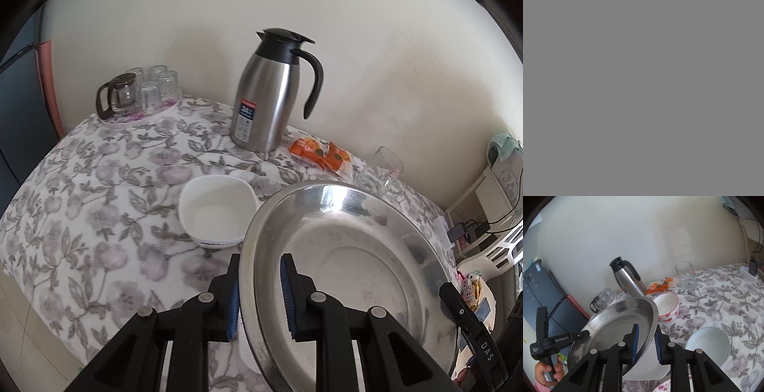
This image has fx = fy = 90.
I want to know how far the spot at pixel (624, 225) is from the camera. Answer in a sentence.
The depth at the spot at pixel (624, 225) is 41.4 cm.

Along the optical axis, what's the offset from the spot at pixel (703, 257) to the spot at pixel (585, 308)? Answer in a sentence.
The depth gap between the spot at pixel (703, 257) and the farther spot at pixel (585, 308) is 98.8 cm.

Can you see whether the spot at pixel (629, 233) or the spot at pixel (656, 366) is farther from the camera? Answer in a sentence.
Ranking the spot at pixel (629, 233) and the spot at pixel (656, 366) by depth, the farther comes out as the spot at pixel (629, 233).

Work out which of the spot at pixel (568, 317) and the spot at pixel (643, 248) is closer to the camera. Answer in a sentence.
Between the spot at pixel (568, 317) and the spot at pixel (643, 248), the one that comes first in depth is the spot at pixel (643, 248).

What's the distance between the spot at pixel (643, 248) and the spot at pixel (624, 225)? Answer in a sentence.
The segment joining the spot at pixel (643, 248) and the spot at pixel (624, 225) has a length of 20.2 cm.

If I drew a straight line from the spot at pixel (703, 257) to the spot at pixel (568, 317), how long would it be? Answer in a sentence.
The real-world distance between the spot at pixel (703, 257) and the spot at pixel (568, 317) is approximately 185.0 cm.

